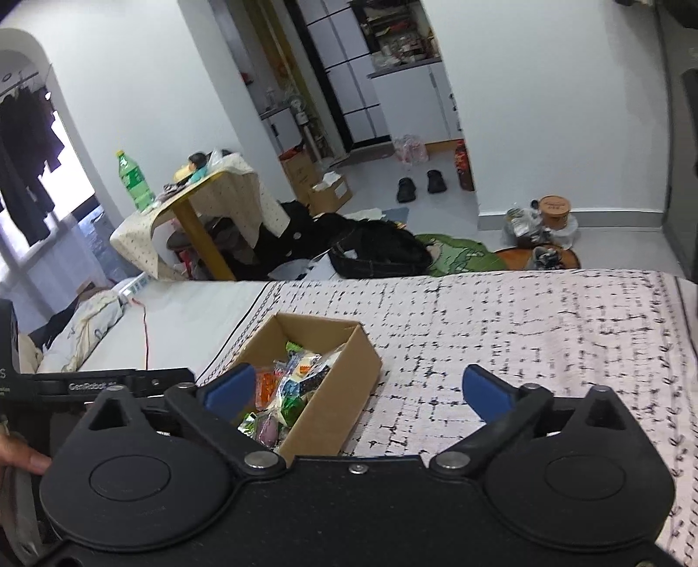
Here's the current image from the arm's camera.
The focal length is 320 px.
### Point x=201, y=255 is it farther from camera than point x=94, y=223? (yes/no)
no

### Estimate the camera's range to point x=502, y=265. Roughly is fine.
117 cm, roughly.

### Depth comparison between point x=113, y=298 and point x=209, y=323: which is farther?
It would be point x=113, y=298.

